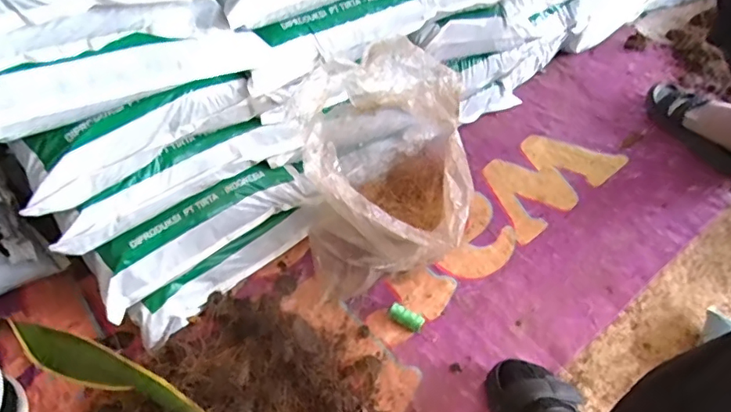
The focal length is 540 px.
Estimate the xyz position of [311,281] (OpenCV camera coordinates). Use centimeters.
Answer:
(-8.5, 12.0, 84.8)

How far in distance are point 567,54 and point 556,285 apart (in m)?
0.638

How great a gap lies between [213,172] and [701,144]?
0.927 m

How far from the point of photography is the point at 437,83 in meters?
0.695

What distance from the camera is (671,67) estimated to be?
1.211 m

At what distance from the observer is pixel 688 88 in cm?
117.8

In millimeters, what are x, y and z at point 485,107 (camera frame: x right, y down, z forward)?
(251, -205, 1119)

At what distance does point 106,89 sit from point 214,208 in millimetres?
220

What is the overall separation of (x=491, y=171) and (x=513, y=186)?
0.052 m

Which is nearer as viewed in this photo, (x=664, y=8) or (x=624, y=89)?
(x=624, y=89)

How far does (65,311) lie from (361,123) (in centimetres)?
51.9

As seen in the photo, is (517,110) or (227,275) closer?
(227,275)

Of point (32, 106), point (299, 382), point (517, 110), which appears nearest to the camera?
point (32, 106)

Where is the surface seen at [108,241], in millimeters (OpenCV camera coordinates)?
(-335, 46, 699)

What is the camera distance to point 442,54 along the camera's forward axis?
0.916 meters

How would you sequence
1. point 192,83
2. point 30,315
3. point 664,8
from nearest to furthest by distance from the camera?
point 192,83 < point 30,315 < point 664,8

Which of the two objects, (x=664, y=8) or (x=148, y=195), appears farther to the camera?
(x=664, y=8)

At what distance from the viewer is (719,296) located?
0.843 m

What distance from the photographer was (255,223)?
2.590 ft

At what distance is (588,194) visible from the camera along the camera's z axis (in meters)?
0.982

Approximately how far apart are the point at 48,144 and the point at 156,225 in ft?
0.542

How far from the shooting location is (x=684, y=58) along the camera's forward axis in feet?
3.974

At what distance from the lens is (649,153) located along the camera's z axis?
104.7 centimetres
